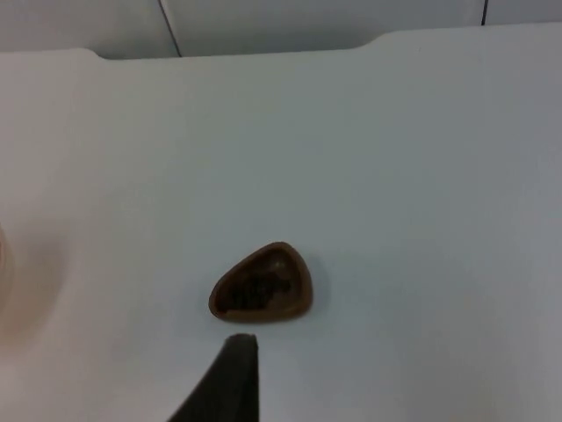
Depth-wise, of the spot at pixel (x=501, y=79) and the cup at pixel (x=262, y=283), the nearer is the cup at pixel (x=262, y=283).
Depth-wise, of the spot at pixel (x=92, y=294) and the spot at pixel (x=399, y=393), the nearer is the spot at pixel (x=399, y=393).
Depth-wise, of the spot at pixel (x=73, y=115) and the spot at pixel (x=292, y=326), the nearer is the spot at pixel (x=292, y=326).
In this image, the depth of the spot at pixel (x=57, y=313) is roughly 0.53 meters.
A string stretched from the spot at pixel (x=53, y=344) to the cup at pixel (x=262, y=283) would measure 0.21 meters.
The camera's distance to the spot at pixel (x=53, y=344) comes out to 0.51 meters.
The spot at pixel (x=57, y=313) and the spot at pixel (x=292, y=326) sit about 0.23 meters from each other.
